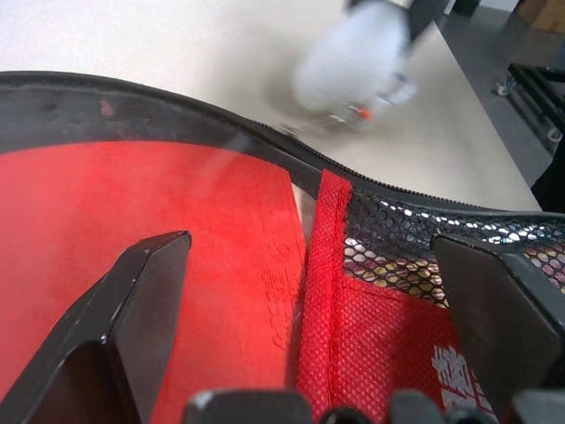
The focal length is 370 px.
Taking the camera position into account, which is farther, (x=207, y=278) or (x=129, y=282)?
(x=207, y=278)

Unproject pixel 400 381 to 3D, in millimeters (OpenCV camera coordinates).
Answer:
(30, 44, 92)

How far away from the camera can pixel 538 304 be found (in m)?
0.064

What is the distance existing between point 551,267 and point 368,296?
0.178ft

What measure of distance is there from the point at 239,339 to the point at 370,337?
0.036 meters

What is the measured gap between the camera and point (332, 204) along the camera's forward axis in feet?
0.398

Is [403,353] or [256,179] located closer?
[403,353]

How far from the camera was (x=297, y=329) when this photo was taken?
99mm

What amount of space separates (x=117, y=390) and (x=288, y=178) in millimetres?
90

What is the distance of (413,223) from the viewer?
11.3 centimetres

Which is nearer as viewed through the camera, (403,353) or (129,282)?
(129,282)

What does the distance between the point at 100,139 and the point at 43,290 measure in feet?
0.205

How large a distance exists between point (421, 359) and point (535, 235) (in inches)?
2.20

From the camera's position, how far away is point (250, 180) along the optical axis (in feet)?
0.432

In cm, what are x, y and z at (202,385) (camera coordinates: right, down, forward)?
(-1.9, 4.1, 8.4)

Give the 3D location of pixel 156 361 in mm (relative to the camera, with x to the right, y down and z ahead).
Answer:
(-25, 30, 72)

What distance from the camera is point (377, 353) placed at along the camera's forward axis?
9.7cm

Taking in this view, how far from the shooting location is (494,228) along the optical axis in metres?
0.113

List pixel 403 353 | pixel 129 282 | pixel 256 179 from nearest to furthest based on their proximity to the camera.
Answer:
pixel 129 282, pixel 403 353, pixel 256 179

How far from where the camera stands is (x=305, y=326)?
99mm

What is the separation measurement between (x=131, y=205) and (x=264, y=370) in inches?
2.68

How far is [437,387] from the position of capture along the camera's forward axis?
0.300 ft

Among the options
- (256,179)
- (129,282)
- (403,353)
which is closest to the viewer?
(129,282)
